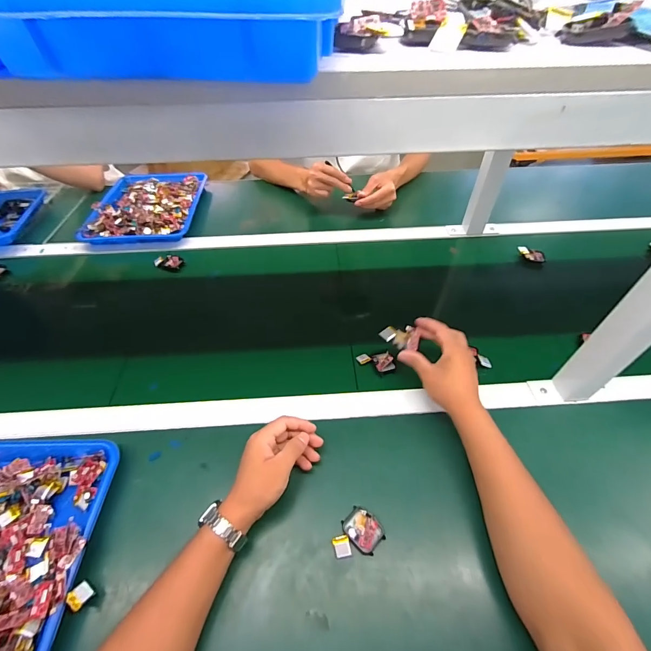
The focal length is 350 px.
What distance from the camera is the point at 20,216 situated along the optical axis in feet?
2.65

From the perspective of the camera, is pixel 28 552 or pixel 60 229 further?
pixel 60 229

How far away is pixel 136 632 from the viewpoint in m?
0.31

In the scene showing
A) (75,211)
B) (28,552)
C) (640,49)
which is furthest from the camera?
(75,211)

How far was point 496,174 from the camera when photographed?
69.6 centimetres

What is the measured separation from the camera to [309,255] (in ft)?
2.71

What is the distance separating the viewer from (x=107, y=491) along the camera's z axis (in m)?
0.42

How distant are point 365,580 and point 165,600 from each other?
0.20 metres

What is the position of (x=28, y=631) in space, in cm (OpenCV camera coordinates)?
(-29.3, 30.2, 34.2)

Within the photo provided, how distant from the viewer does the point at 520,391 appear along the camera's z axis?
535mm

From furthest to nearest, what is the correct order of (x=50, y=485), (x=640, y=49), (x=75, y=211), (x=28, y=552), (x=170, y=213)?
(x=75, y=211)
(x=170, y=213)
(x=50, y=485)
(x=28, y=552)
(x=640, y=49)

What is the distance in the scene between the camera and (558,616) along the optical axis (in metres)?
0.32

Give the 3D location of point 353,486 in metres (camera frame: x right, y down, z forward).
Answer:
(0.036, 0.211, 0.452)

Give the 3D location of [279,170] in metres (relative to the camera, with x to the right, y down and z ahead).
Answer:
(-0.122, -0.410, 0.913)

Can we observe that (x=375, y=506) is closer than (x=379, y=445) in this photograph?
Yes

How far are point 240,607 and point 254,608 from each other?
15 millimetres

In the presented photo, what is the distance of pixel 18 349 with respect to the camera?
4.926ft

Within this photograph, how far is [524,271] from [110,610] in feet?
2.71

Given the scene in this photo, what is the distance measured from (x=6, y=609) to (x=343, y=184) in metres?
0.84

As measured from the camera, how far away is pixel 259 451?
407mm

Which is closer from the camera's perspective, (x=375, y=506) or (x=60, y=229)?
(x=375, y=506)

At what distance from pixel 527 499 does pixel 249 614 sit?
1.052 feet

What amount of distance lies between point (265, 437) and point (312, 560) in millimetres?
147
